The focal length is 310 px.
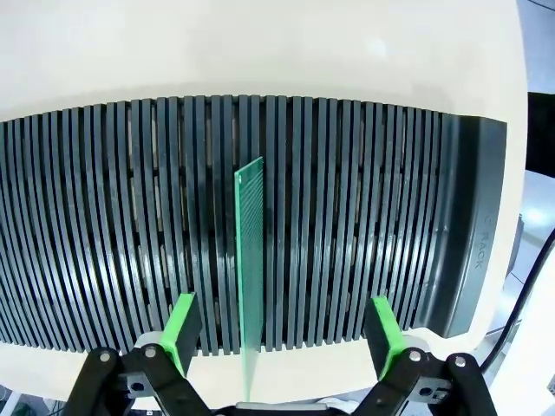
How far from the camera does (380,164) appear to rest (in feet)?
0.64

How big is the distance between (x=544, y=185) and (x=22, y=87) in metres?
2.21

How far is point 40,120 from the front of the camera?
0.15 m

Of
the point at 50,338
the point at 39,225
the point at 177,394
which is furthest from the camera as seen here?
the point at 50,338

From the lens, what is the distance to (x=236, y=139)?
179 mm

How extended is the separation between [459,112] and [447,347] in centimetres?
25.0

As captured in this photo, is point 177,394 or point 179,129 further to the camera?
point 179,129

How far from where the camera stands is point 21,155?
5.88 inches

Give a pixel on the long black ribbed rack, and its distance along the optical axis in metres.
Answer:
[363,199], 0.199 metres

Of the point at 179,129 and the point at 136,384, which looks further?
the point at 179,129

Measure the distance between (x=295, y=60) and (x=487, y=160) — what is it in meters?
0.15

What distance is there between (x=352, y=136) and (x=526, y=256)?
1819 mm

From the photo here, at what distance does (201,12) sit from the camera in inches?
6.61

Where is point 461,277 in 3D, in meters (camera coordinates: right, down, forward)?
(0.142, 0.047, 0.206)

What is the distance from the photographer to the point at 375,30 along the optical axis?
190 millimetres

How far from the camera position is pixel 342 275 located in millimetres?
213

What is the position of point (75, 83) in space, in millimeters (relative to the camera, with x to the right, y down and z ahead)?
(-135, -90, 164)

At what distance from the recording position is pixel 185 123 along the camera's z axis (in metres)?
0.17
